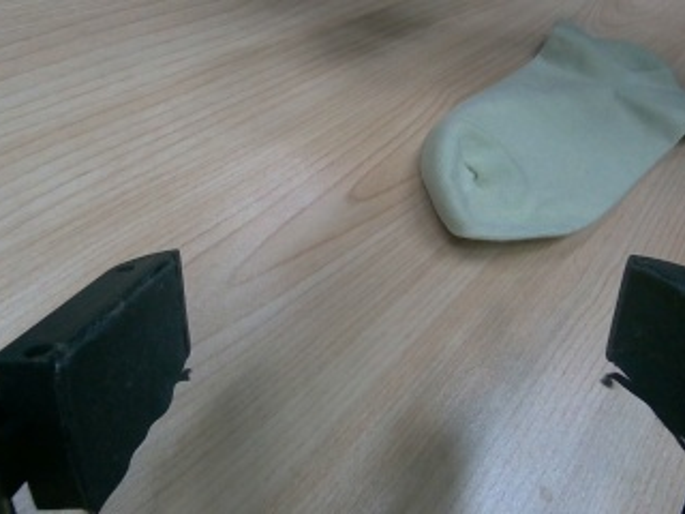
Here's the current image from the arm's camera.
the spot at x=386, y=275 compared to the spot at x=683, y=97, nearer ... spot at x=386, y=275
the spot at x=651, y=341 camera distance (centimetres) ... 7.8
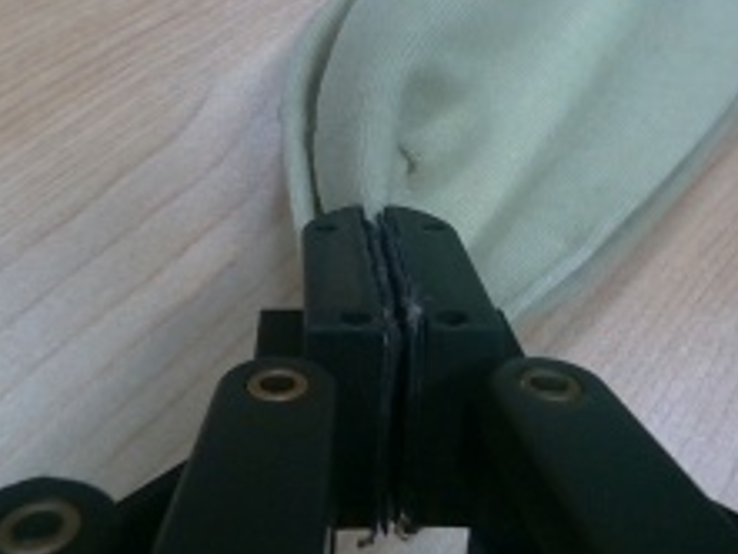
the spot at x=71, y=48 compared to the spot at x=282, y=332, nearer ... spot at x=282, y=332
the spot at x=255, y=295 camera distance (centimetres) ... 12.8
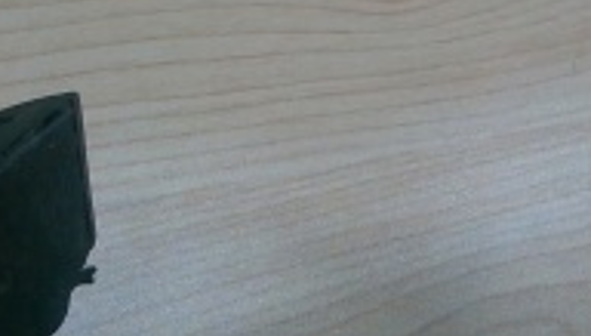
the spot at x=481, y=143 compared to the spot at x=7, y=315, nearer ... spot at x=7, y=315
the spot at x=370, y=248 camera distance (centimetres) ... 13.3
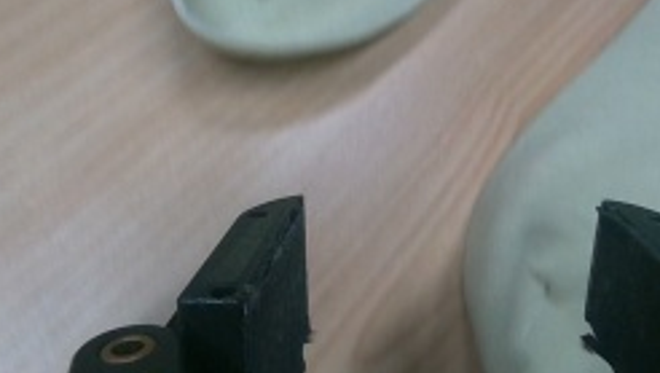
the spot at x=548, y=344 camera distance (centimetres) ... 12.7
